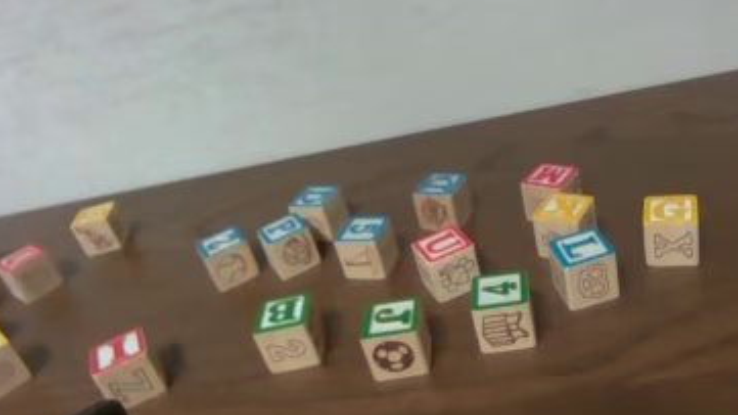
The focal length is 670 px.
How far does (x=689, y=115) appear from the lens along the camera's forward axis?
0.519 meters

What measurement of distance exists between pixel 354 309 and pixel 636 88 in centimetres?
35.7

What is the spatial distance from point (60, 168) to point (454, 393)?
504 mm

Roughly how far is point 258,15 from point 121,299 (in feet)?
0.856

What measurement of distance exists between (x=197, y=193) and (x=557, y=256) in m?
0.384

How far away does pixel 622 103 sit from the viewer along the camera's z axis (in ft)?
1.876

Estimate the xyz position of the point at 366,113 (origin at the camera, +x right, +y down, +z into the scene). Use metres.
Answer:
(0.001, -0.087, 0.625)

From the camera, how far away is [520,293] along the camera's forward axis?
0.335m

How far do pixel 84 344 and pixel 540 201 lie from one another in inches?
12.43

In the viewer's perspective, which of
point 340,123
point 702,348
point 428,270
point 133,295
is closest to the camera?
point 702,348

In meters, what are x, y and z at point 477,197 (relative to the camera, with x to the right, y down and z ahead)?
(0.083, -0.008, 0.493)

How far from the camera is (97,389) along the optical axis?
41.8 cm

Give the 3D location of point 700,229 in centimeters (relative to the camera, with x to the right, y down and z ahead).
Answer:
(20.4, 1.4, 38.5)

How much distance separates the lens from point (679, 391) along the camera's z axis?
0.289 meters

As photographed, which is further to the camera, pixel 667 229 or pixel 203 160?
pixel 203 160

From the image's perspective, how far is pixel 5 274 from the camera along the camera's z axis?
52.8cm

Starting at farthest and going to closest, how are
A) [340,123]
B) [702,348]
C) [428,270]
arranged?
[340,123] > [428,270] > [702,348]

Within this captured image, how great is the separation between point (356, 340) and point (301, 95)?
30.0 centimetres

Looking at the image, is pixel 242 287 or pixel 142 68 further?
pixel 142 68

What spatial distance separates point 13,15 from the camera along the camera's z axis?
613mm

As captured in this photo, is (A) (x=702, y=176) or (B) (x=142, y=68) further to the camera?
(B) (x=142, y=68)

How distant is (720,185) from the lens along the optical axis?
0.420 m

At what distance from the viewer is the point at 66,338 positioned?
1.565ft
